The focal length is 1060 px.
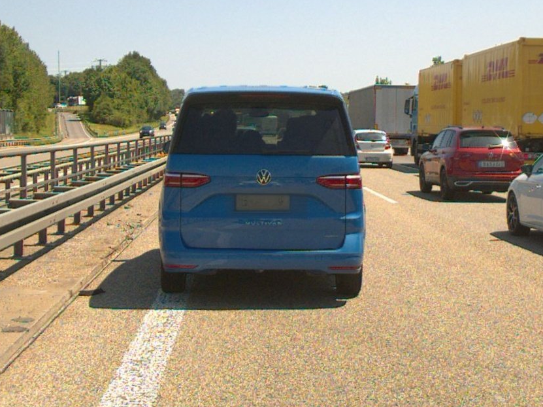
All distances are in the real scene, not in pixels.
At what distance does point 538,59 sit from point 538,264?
18.8 m

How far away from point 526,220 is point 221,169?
293 inches

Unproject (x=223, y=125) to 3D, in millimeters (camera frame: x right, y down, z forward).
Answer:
(-427, -660, 9279)

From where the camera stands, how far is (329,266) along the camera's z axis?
917 centimetres

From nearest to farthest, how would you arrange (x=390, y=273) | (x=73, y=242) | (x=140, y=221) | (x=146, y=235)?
1. (x=390, y=273)
2. (x=73, y=242)
3. (x=146, y=235)
4. (x=140, y=221)

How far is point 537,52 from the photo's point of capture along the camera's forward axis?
29.7 metres

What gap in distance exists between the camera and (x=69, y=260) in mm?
11410

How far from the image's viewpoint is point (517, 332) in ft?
26.5

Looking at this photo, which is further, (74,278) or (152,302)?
(74,278)

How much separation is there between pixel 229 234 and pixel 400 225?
7955 mm

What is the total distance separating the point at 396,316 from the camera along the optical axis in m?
8.70

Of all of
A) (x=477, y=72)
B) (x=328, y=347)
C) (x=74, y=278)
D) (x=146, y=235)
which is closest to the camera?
(x=328, y=347)

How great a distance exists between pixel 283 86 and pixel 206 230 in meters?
1.39

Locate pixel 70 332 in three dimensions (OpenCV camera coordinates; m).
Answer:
(-1.52, 0.92, 8.05)

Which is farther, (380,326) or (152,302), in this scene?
(152,302)

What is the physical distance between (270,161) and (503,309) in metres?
2.34

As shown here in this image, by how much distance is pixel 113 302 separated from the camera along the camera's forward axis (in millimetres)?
9327

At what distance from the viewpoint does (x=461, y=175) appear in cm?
2349

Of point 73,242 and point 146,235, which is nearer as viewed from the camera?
point 73,242

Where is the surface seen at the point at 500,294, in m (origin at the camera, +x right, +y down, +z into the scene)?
(2.13, 0.80, 9.85)

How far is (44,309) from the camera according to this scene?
331 inches

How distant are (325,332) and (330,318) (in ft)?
2.24

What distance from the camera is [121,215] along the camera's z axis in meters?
17.3
